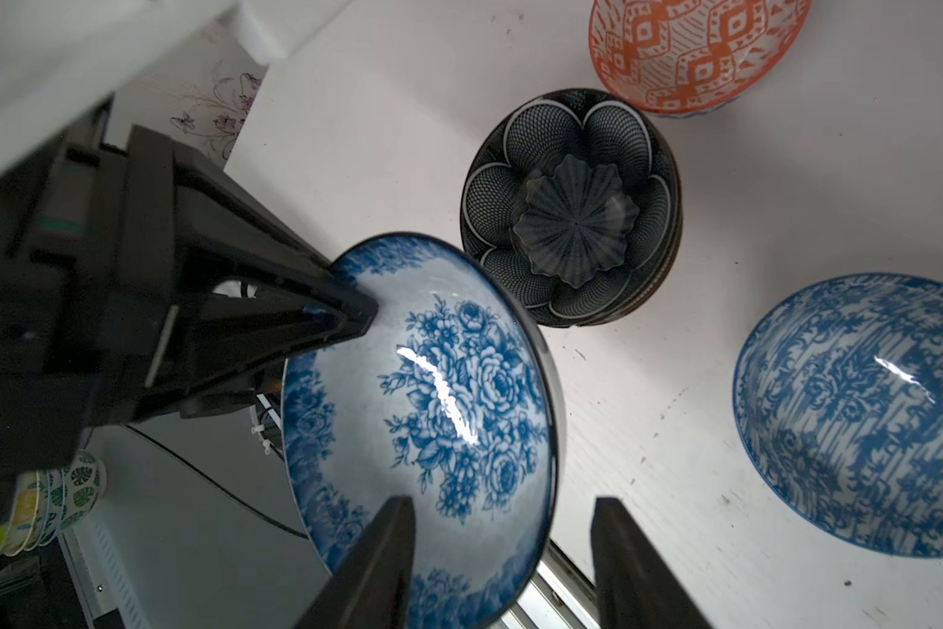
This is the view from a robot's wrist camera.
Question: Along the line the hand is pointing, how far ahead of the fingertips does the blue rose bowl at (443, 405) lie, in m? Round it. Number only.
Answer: 0.08

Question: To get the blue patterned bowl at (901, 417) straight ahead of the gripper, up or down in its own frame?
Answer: down

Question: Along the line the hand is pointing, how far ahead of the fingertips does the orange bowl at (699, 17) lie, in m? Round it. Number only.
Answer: 0.26

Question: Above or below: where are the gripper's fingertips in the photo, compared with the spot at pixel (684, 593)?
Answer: above

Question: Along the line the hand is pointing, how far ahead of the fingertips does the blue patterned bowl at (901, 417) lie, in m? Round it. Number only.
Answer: 0.10

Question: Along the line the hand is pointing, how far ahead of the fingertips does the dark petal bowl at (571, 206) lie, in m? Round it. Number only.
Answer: 0.18

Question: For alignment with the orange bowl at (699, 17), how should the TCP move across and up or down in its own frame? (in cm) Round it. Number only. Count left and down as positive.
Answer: (-14, -11)

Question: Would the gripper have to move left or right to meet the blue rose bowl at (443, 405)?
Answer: left

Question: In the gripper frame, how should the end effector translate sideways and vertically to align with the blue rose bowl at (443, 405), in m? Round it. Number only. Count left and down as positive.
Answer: (0.02, 0.04)

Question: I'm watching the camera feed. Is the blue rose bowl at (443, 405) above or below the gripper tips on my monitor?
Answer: above

